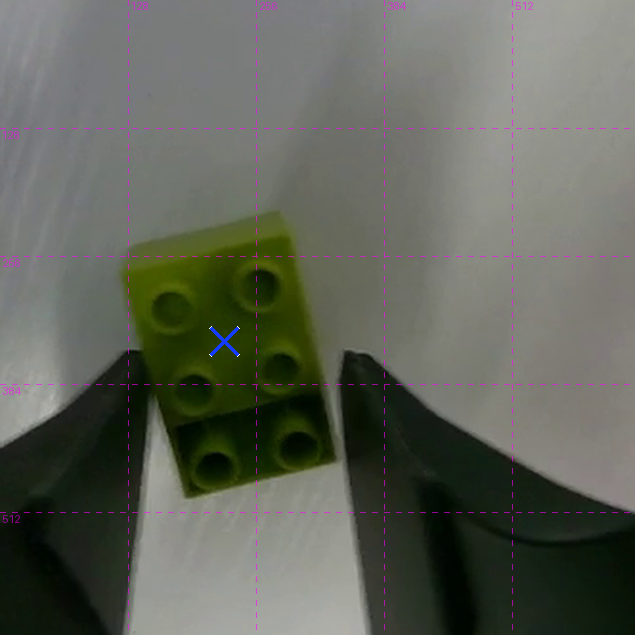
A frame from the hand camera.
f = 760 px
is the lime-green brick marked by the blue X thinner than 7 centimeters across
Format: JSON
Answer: {"result": true}
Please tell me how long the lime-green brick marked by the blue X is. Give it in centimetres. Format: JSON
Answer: {"result_cm": 4.7}
